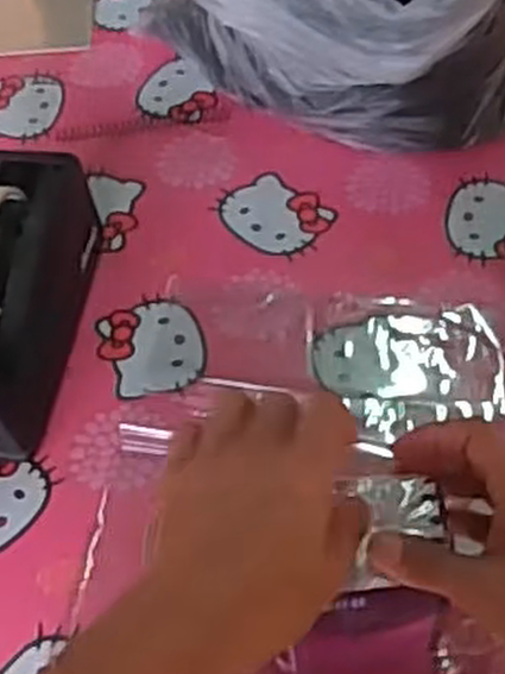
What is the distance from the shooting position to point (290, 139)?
0.797 meters

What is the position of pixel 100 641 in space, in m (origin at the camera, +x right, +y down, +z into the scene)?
(-0.057, 0.113, 0.374)

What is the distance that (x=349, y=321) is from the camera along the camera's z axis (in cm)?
69.4

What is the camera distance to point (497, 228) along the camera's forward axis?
726mm

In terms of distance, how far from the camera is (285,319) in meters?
0.699

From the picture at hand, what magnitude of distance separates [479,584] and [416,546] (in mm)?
33

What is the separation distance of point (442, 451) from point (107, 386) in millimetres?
293

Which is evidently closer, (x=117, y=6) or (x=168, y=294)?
(x=168, y=294)

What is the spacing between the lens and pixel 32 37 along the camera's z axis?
1073mm

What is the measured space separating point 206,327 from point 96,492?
0.471ft

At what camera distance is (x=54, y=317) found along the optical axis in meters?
0.658

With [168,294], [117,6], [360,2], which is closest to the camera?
[360,2]

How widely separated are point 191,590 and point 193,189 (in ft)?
1.500

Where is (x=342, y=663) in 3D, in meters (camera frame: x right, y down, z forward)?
(0.053, 0.189, 0.571)

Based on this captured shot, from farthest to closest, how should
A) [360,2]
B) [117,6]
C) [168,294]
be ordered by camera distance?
[117,6]
[168,294]
[360,2]

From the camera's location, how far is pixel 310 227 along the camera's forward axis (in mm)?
747

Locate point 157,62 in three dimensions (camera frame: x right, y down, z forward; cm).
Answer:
(-8.9, -25.5, 87.0)

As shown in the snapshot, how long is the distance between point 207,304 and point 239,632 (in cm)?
35.9

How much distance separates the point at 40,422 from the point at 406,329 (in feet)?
0.856

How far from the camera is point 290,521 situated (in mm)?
393

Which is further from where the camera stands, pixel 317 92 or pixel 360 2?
pixel 317 92

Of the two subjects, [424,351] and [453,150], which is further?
[453,150]

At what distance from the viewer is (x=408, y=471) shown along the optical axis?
479mm
